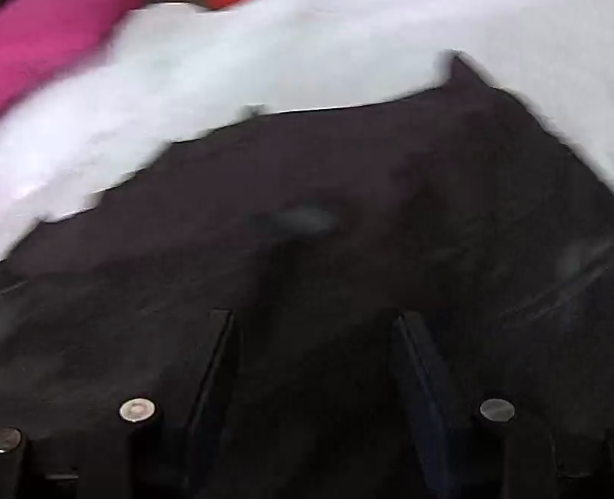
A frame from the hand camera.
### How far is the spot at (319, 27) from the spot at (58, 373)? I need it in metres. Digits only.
0.397

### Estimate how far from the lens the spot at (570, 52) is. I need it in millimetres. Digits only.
266

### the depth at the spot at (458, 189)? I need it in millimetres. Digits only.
192

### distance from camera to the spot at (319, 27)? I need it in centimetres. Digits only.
43.8

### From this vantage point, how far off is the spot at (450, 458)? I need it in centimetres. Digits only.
7.4

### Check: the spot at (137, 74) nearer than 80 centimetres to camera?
yep

